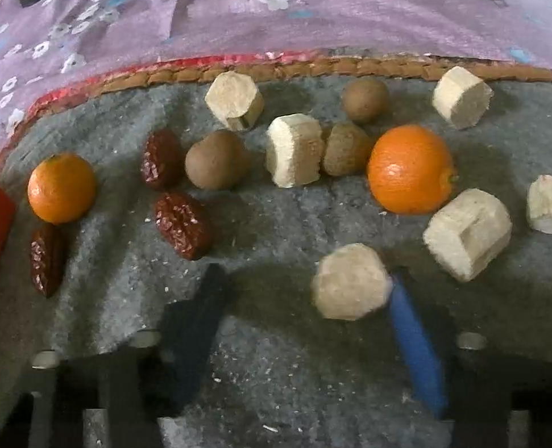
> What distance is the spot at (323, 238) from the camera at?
13.3 centimetres.
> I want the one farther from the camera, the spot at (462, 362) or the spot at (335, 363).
The spot at (335, 363).
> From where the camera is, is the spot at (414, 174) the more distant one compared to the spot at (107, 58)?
No.
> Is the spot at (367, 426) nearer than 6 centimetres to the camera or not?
No.
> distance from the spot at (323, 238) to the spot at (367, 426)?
7.2 centimetres.
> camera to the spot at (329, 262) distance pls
11.4 centimetres.
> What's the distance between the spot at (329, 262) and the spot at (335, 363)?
3.5 centimetres.
